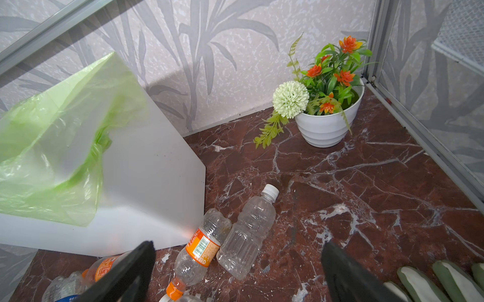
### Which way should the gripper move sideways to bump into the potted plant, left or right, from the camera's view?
right

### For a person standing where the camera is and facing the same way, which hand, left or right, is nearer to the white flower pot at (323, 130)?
right

